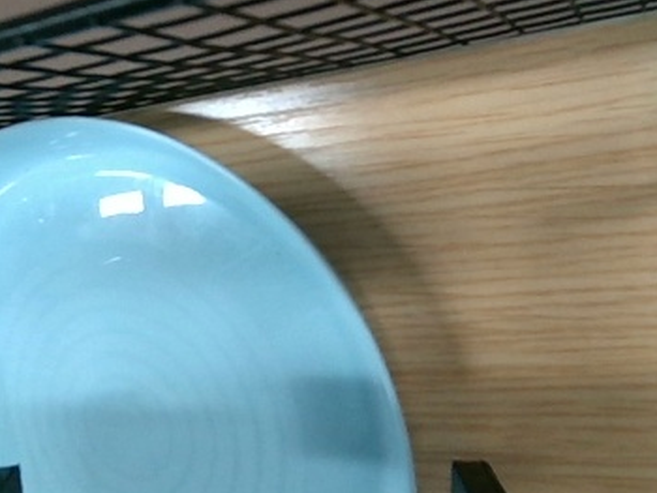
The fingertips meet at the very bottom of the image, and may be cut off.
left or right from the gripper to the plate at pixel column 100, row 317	left
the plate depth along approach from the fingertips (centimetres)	5.2
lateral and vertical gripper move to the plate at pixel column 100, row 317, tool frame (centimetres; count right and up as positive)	-4.3, 2.3
